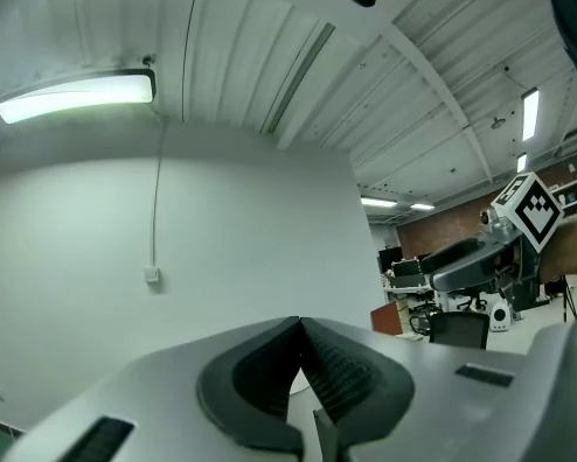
Tell me the distance from the camera to pixel (154, 250). Answer: 98.0 centimetres
Tell me the distance from the viewpoint to pixel (398, 172). Answer: 268.7 centimetres
In this picture, how far from the camera is pixel (456, 222)? Answer: 398.6 centimetres
Pixel (408, 165) is how far from the camera? Answer: 247.2 centimetres
From where this photo was taken, how far away is pixel (197, 244)? Answer: 110.9 centimetres
Say the depth of pixel (193, 217). Answer: 113.8 centimetres
